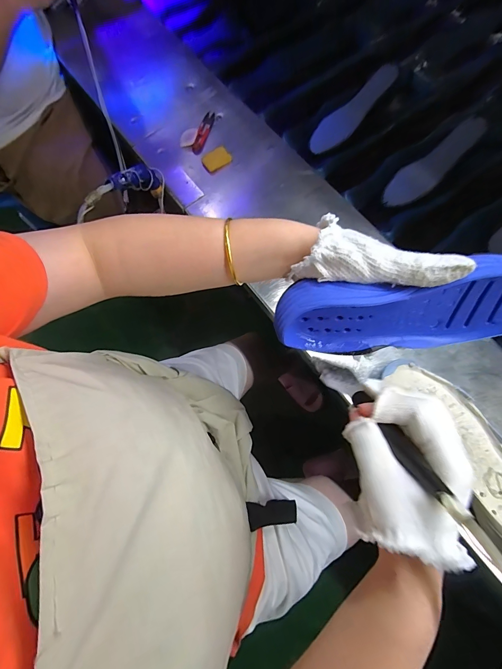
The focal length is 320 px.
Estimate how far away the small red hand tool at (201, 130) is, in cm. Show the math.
Opposite edges: (212, 112), (194, 154)
Actual span parallel to the image plane: about 9.0 cm
Span in the image = sqrt((212 - 194)^2 + (154 - 112)^2) = 46 px
Distance = focal length * actual span / span in the image = 320 * 9.0 / 46 = 62.6 cm
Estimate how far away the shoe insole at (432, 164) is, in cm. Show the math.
Opposite edges: (384, 204), (487, 125)
Actual span parallel to the image plane: about 24.4 cm
Span in the image = sqrt((487 - 384)^2 + (204 - 125)^2) = 130 px
Distance = focal length * actual span / span in the image = 320 * 24.4 / 130 = 60.1 cm
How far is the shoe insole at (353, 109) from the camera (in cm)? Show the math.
Opposite edges: (310, 151), (398, 72)
Actual span parallel to the image plane: about 24.0 cm
Span in the image = sqrt((398 - 310)^2 + (151 - 72)^2) = 118 px
Distance = focal length * actual span / span in the image = 320 * 24.0 / 118 = 65.1 cm
